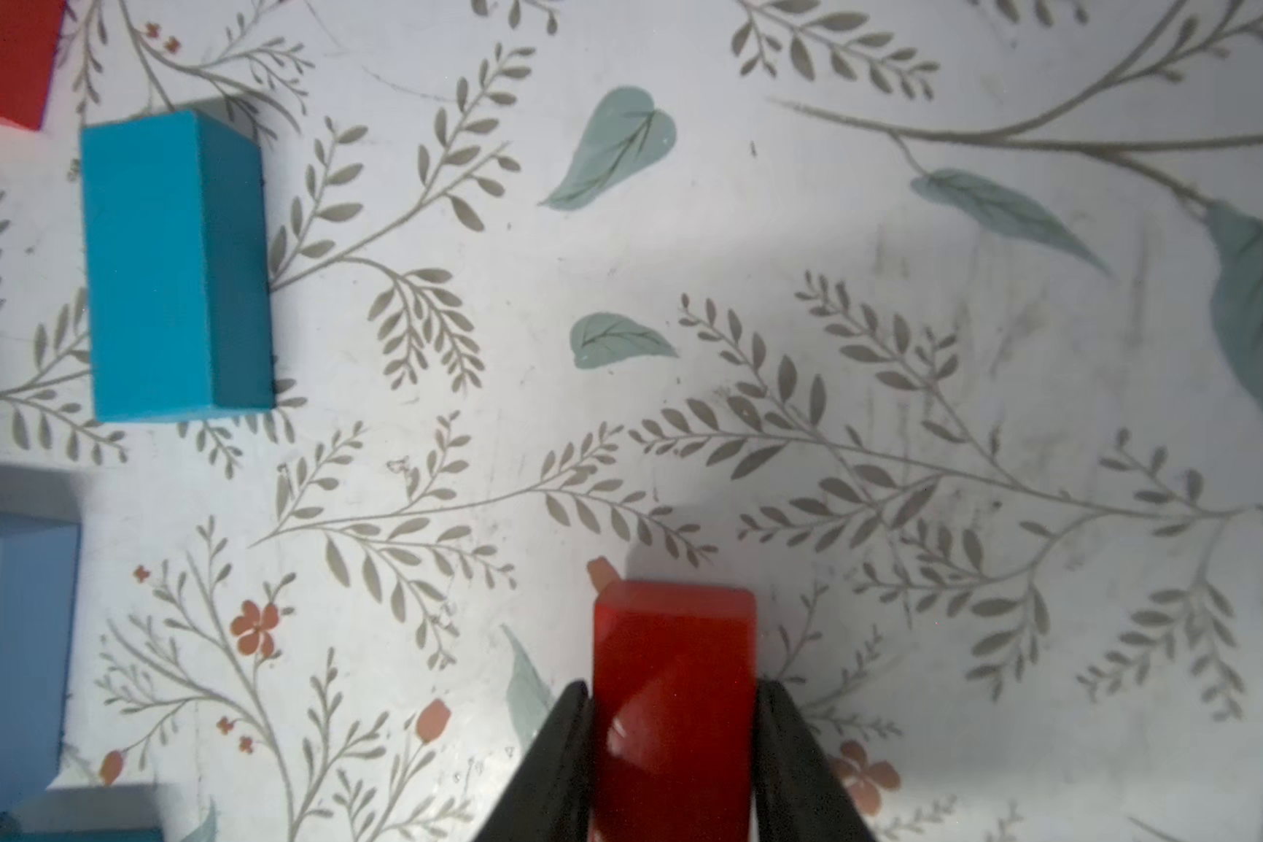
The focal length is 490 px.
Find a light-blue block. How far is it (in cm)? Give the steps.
Location: (172, 171)
Edge pixels: (169, 114), (185, 419)
Apparent size = √((185 − 169)² + (419 − 114)²) = 305 px
Physical size ≈ 6.1 cm
Distance = focal length × physical size / apparent size = 490 × 6.1 / 305 = 9.8 cm
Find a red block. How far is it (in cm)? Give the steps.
Location: (673, 633)
Edge pixels: (594, 727), (751, 730)
Apparent size = √((751 − 594)² + (730 − 727)²) = 157 px
Physical size ≈ 2.7 cm
Distance = focal length × physical size / apparent size = 490 × 2.7 / 157 = 8.4 cm
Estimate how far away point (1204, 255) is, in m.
0.094
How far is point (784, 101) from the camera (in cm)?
10.3
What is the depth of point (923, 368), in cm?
10.0
